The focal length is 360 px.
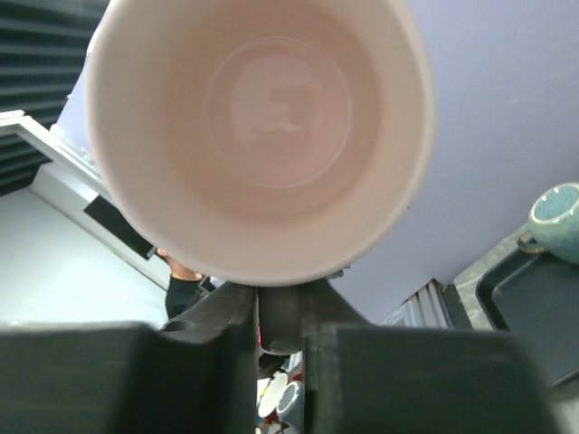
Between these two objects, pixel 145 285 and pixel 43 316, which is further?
pixel 145 285

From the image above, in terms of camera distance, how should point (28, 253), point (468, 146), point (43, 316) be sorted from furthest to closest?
point (28, 253)
point (43, 316)
point (468, 146)

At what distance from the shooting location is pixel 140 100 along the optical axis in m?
0.110

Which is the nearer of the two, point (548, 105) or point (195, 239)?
point (195, 239)

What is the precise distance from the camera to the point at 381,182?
11.7cm

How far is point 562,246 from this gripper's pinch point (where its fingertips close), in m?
0.494

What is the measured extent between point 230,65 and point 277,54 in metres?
0.019

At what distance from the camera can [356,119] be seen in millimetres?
141

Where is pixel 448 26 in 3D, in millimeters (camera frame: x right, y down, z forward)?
(255, -317, 592)

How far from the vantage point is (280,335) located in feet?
0.396

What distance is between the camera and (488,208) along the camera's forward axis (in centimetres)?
69.2

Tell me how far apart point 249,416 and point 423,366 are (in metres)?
0.084

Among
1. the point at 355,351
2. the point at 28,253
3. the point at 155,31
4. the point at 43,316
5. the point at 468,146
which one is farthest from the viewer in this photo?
the point at 28,253

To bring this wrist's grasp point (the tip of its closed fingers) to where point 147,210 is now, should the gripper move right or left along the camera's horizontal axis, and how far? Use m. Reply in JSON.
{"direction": "left", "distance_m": 0.038}

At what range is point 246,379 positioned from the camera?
0.096 metres

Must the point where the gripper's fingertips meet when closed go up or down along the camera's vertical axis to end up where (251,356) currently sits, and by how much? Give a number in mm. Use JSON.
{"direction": "down", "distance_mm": 23}

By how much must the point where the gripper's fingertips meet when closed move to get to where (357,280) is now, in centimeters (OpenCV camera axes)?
(14.5, 13.0, 66.0)

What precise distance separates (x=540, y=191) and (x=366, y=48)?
0.699 meters

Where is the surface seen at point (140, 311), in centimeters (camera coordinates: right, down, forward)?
(-126.1, 78.1, 287.2)

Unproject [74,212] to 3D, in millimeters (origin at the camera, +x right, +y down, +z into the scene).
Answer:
(-1859, -20, 2962)

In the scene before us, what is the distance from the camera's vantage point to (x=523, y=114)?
62.0 centimetres

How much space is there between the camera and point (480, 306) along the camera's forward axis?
0.610 meters

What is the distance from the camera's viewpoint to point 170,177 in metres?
0.120

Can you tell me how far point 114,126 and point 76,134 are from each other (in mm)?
839

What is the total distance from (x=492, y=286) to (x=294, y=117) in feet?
1.952

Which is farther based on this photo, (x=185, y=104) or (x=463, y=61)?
(x=463, y=61)
